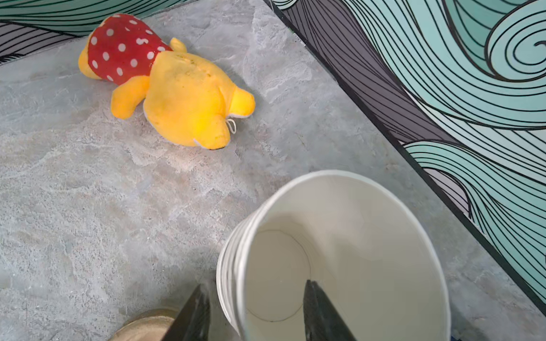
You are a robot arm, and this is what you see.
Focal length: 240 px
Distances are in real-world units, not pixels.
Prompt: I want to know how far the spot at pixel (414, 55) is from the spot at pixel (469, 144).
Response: around 15.4 cm

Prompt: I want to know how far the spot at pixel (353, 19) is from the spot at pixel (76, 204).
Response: around 46.8 cm

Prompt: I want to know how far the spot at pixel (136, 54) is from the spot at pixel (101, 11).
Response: around 18.7 cm

